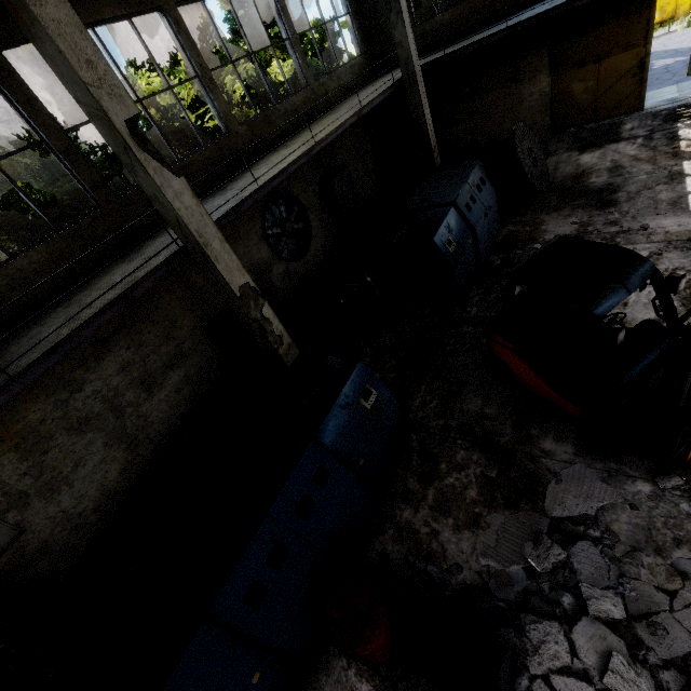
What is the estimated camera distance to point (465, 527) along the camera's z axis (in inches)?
190

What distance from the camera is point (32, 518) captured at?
21.4 feet

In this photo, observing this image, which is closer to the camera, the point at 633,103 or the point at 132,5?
the point at 132,5

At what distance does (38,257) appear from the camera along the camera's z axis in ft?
20.7

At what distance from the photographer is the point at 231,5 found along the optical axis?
29.9ft

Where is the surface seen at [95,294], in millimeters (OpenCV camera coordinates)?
(-4208, -863, 5816)

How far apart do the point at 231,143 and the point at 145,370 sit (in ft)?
20.9

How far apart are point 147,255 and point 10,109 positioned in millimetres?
74274

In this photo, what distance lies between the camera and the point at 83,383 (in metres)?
7.01

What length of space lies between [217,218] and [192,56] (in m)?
5.15

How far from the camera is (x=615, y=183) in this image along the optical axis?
30.9 ft

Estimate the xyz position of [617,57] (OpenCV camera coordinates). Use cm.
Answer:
(890, -943, 1132)

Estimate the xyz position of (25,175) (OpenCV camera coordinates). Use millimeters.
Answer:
(-14970, -7952, 16156)

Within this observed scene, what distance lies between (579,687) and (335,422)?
3626 millimetres

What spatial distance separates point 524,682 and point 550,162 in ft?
45.1

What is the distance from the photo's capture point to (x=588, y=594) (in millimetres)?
3725

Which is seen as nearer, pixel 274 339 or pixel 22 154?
pixel 274 339

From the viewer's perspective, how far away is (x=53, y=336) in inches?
194

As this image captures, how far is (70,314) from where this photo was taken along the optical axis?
5457 mm

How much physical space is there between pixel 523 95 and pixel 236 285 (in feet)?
44.6

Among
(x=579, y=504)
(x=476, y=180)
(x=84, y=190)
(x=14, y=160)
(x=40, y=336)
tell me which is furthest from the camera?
(x=14, y=160)

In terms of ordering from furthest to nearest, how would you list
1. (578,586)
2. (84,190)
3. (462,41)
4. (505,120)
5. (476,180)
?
(505,120) → (462,41) → (476,180) → (84,190) → (578,586)

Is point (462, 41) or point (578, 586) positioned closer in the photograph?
point (578, 586)
